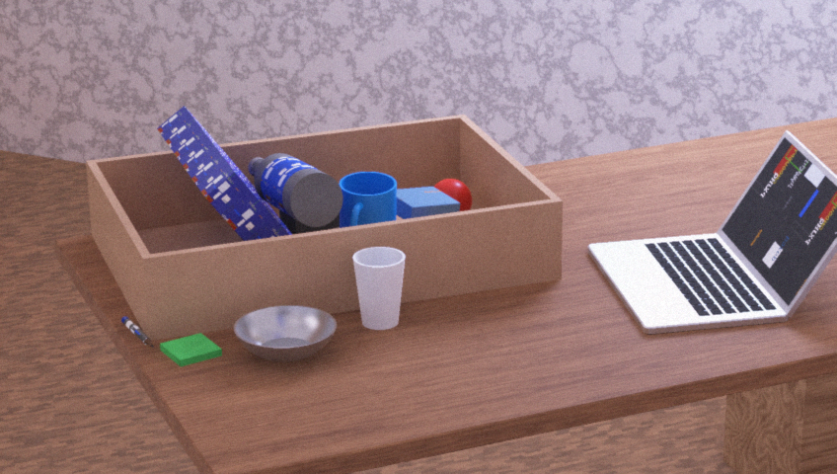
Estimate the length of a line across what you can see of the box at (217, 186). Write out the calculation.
Actual size ≈ 5.9 cm
Endpoints: (205, 197), (238, 169)
Size in the image = sqrt((238 - 205)^2 + (197 - 169)^2) = 43 px
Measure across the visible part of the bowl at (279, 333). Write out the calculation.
Actual size ≈ 12.8 cm
Endpoints: (236, 333), (333, 333)
Size in the image = 333 - 236 = 97 px
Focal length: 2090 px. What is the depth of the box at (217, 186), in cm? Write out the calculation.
Depth = focal length * actual size / size in the image = 2090 * 5.9 / 43 = 286.8 cm
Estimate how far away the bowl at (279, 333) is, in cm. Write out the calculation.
Depth = focal length * actual size / size in the image = 2090 * 12.8 / 97 = 275.8 cm
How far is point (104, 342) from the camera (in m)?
4.955
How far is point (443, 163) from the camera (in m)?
3.303
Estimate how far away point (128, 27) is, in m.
5.859
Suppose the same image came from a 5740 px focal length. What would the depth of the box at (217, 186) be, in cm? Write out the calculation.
Depth = focal length * actual size / size in the image = 5740 * 5.9 / 43 = 787.6 cm
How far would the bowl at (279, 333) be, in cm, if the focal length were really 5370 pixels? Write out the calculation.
Depth = focal length * actual size / size in the image = 5370 * 12.8 / 97 = 708.6 cm
